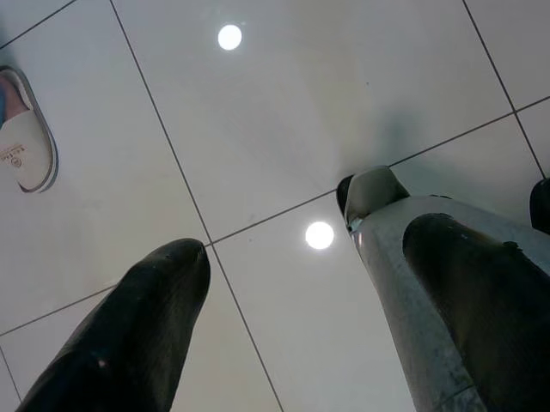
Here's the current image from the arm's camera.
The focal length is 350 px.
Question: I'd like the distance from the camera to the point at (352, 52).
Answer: 0.585 metres

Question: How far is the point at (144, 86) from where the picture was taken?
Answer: 0.631 metres

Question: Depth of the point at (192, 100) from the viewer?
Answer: 0.623 metres

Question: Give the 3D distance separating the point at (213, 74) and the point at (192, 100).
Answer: 0.059 metres

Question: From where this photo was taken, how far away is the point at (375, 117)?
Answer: 0.590 metres

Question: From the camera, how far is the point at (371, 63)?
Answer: 0.584 metres

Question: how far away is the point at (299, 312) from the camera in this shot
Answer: 0.635 metres

